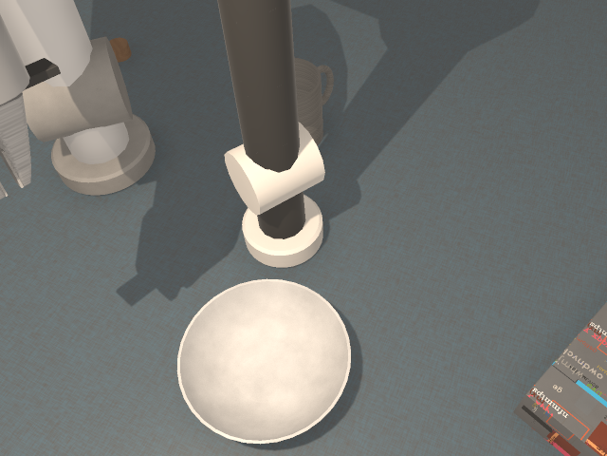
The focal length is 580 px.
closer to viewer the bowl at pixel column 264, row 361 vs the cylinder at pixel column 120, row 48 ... the bowl
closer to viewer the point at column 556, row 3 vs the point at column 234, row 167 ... the point at column 234, row 167
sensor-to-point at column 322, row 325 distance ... 65.1 cm
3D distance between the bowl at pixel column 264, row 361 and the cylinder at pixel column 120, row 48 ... 60.3 cm
